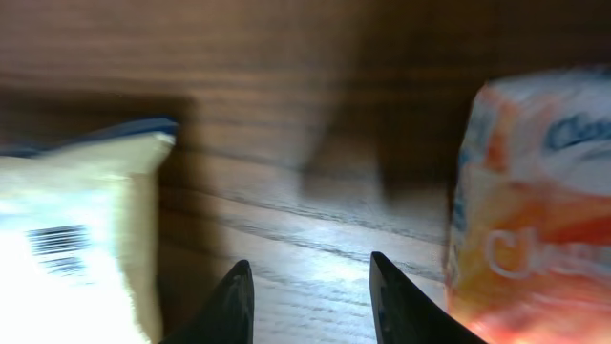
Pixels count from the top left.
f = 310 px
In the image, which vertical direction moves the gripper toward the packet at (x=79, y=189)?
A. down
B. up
B
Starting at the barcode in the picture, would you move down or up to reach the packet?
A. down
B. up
B
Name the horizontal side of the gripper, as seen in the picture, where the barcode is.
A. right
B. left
B
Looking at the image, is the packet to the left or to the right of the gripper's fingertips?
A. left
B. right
A
